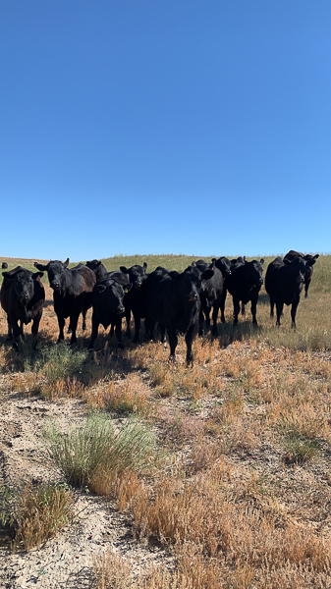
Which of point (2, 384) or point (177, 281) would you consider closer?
point (2, 384)

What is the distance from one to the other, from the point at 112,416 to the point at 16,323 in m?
5.17

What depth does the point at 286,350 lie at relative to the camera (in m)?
9.92

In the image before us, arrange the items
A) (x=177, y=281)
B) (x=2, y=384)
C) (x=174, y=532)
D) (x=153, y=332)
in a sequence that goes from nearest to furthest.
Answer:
(x=174, y=532) < (x=2, y=384) < (x=177, y=281) < (x=153, y=332)

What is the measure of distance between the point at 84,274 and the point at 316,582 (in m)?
10.4

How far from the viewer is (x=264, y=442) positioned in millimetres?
5066

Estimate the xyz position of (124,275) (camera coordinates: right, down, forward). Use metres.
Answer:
(-1.29, -0.60, 12.02)

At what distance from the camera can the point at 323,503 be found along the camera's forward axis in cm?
374

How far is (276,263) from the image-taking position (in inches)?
583

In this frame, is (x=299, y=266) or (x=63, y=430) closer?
(x=63, y=430)

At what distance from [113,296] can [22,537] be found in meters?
6.69

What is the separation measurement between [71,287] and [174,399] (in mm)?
4907

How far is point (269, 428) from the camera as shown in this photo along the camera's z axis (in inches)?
213

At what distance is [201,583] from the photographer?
8.67ft

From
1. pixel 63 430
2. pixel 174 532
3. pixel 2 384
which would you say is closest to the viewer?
pixel 174 532

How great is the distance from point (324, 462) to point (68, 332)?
356 inches

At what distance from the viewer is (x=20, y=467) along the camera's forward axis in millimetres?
4078

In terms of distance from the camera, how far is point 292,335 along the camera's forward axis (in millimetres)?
10867

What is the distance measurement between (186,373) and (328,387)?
272 centimetres

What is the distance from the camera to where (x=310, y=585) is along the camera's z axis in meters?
2.69

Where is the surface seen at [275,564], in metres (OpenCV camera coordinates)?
(0.82, 2.02, 2.87)

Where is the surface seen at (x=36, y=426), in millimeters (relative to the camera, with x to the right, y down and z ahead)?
(-1764, 1811, 5270)

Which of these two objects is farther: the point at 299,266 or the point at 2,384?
the point at 299,266
